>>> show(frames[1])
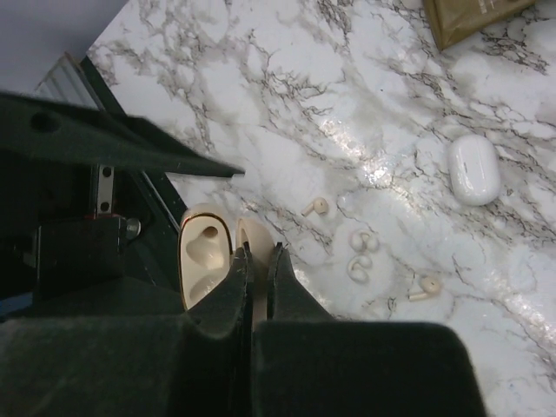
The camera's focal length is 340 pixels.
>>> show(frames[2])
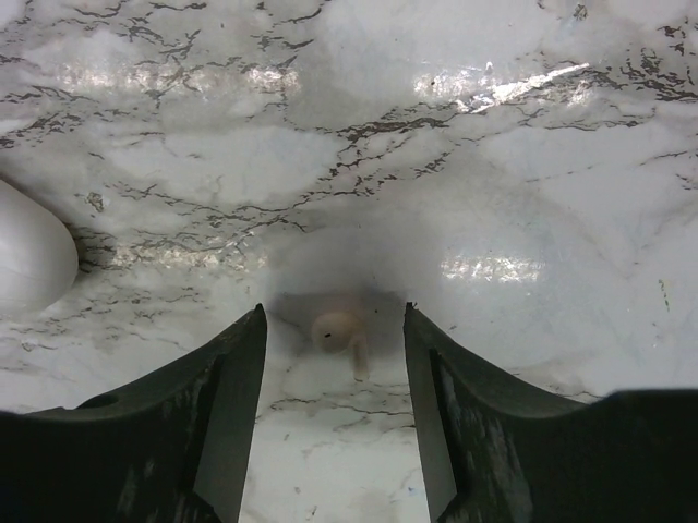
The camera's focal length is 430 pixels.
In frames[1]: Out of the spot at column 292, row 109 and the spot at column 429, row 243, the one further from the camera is the spot at column 292, row 109.
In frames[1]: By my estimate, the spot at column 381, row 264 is 34.6 cm from the camera.
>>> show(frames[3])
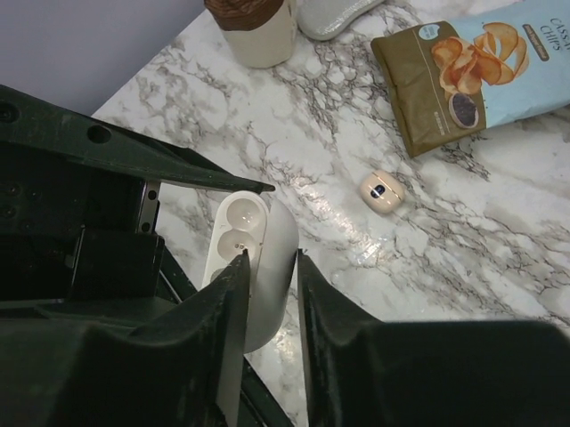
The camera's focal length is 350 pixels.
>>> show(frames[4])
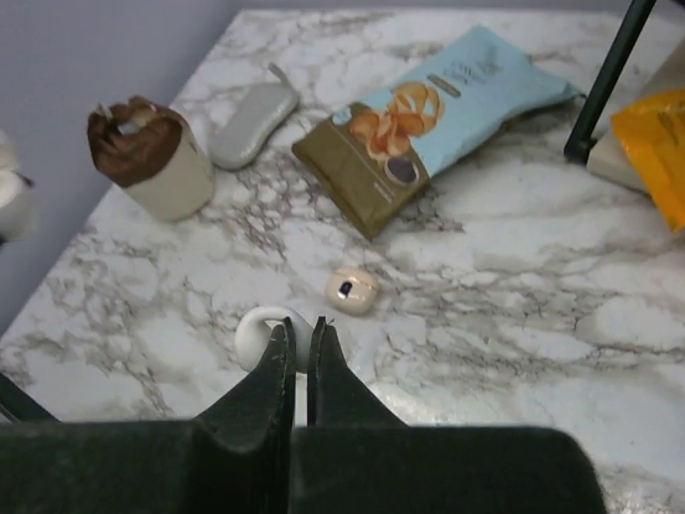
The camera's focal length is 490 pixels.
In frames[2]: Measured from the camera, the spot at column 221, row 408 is 10.0 cm away.
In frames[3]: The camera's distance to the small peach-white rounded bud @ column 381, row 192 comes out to 43.6 cm.
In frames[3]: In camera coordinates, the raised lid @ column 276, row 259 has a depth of 15.4 cm.
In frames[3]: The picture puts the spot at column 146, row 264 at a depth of 20.8 cm.
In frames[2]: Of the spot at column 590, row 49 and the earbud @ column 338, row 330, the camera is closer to the spot at column 590, row 49.
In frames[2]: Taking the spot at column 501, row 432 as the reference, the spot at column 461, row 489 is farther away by 2.1 cm.
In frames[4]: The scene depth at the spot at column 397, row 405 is 43.9 cm.
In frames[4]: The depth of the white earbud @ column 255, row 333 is 14.7 cm.
